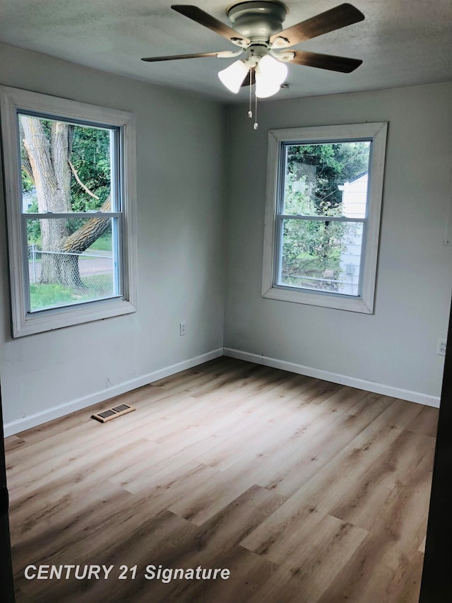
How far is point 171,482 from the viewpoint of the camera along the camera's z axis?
2.81 metres

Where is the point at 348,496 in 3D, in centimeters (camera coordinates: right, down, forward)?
(67, 106, 272)

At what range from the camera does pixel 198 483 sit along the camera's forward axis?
2803 mm

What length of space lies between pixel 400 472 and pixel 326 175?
8.19ft

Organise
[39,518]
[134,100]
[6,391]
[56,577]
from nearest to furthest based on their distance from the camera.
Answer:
[56,577] < [39,518] < [6,391] < [134,100]

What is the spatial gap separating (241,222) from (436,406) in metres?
2.36

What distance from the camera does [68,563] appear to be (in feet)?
7.06

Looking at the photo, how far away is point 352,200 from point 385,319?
1.03 m

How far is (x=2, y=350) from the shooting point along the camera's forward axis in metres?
3.14

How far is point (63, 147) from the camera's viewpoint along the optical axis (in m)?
3.41

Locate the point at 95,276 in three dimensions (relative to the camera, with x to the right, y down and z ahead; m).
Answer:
(-0.98, -0.19, 3.77)

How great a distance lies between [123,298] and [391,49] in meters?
2.53

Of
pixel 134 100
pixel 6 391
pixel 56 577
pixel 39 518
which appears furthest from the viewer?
pixel 134 100

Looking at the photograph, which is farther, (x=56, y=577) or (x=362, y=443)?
(x=362, y=443)

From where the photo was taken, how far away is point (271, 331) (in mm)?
4770

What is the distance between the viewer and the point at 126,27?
2559mm

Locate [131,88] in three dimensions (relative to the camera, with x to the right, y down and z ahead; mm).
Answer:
(-715, -1600, 3754)

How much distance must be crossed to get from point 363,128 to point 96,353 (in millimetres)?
2736

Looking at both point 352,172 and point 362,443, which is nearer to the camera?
point 362,443

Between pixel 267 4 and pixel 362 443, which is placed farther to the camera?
pixel 362 443

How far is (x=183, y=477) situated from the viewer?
9.39 ft

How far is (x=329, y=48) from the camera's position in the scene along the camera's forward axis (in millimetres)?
2828

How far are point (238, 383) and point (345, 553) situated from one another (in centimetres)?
218
